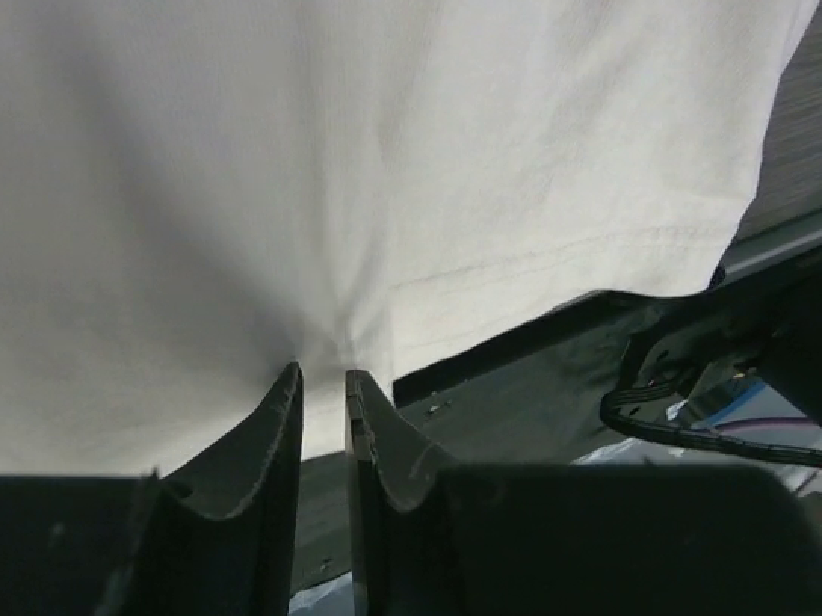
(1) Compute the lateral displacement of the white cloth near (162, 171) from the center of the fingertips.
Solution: Maybe 0.029 m left.
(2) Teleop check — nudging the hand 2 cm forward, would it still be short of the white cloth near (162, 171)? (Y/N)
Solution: N
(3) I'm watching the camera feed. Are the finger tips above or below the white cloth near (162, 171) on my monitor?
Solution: In the shot, the finger tips are below the white cloth near (162, 171).
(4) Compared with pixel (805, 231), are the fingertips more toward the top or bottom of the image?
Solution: The fingertips are closer to the bottom edge than pixel (805, 231).
